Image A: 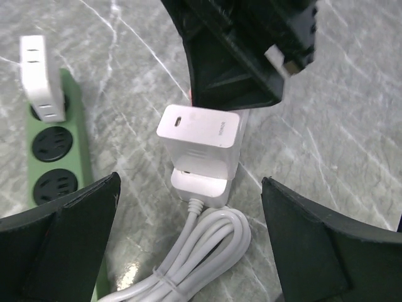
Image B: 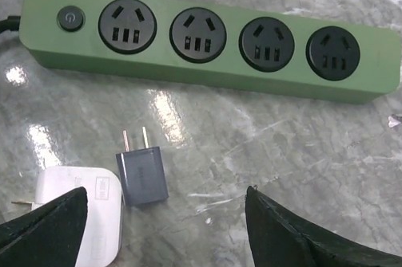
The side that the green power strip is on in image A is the left.
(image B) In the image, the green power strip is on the left.
